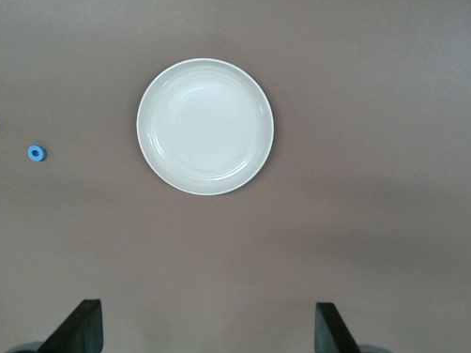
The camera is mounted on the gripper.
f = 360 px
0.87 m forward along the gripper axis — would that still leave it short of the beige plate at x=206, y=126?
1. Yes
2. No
2
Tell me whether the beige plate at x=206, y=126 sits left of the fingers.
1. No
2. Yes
2
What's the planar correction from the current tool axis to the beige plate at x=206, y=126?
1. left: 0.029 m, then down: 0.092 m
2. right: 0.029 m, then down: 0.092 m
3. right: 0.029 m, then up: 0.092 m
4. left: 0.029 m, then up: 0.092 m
4
